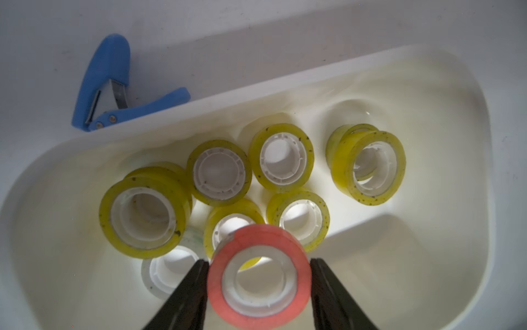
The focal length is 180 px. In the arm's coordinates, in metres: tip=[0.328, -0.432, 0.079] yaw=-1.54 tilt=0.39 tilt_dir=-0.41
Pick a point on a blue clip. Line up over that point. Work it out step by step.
Blue clip: pixel (108, 68)
Where the gripper would land: (251, 227)
Offset right in the picture ≈ -0.084 m
Offset up in the picture ≈ 0.101 m
Picture right, in the arm's axes = (cos(yaw), sin(yaw)) = (cos(-1.54), sin(-1.54)) = (0.031, -1.000)
Picture up, in the arm's axes = (-sin(yaw), cos(yaw)) = (1.000, 0.031)
Move = offset right · picture right + offset up · picture up = -0.084 · (0.031, -1.000) + 0.101 · (1.000, 0.031) = (0.098, 0.087) m
Target = tip + move = (0.328, -0.432) + (0.098, 0.087) = (0.426, -0.345) m
Distance to move = √(0.098² + 0.087²) = 0.131 m
Lined up before the move (within 0.02 m)? 0.131 ≥ 0.02, so no
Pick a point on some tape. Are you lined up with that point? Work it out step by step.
Tape: pixel (247, 312)
Where the gripper would land: (251, 227)
Offset right in the picture ≈ -0.008 m
Offset up in the picture ≈ -0.018 m
Picture right, in the arm's axes = (cos(yaw), sin(yaw)) = (cos(-1.54), sin(-1.54)) = (0.031, -1.000)
Picture up, in the arm's axes = (-sin(yaw), cos(yaw)) = (1.000, 0.031)
Move = offset right · picture right + offset up · picture up = -0.008 · (0.031, -1.000) + (-0.018) · (1.000, 0.031) = (-0.018, 0.007) m
Target = tip + move = (0.328, -0.432) + (-0.018, 0.007) = (0.310, -0.425) m
Distance to move = √((-0.018)² + 0.007²) = 0.019 m
Lined up (within 0.02 m)? 0.019 < 0.02, so yes
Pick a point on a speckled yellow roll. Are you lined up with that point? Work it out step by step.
Speckled yellow roll: pixel (310, 234)
Where the gripper would land: (251, 227)
Offset right in the picture ≈ 0.048 m
Offset up in the picture ≈ -0.010 m
Picture right, in the arm's axes = (cos(yaw), sin(yaw)) = (cos(-1.54), sin(-1.54)) = (0.031, -1.000)
Picture up, in the arm's axes = (-sin(yaw), cos(yaw)) = (1.000, 0.031)
Move = offset right · picture right + offset up · picture up = 0.048 · (0.031, -1.000) + (-0.010) · (1.000, 0.031) = (-0.009, -0.048) m
Target = tip + move = (0.328, -0.432) + (-0.009, -0.048) = (0.319, -0.480) m
Distance to move = √((-0.009)² + (-0.048)²) = 0.049 m
Lined up (within 0.02 m)? 0.049 ≥ 0.02, so no
